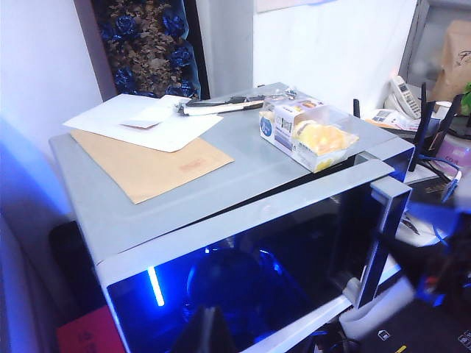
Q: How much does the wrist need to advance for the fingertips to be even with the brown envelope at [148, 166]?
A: 32.5cm
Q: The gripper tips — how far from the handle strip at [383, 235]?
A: 40.3cm
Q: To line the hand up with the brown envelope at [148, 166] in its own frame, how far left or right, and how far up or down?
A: 11.7cm left and 12.1cm down
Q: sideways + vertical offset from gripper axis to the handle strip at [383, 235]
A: 19.4cm right and 20.4cm down
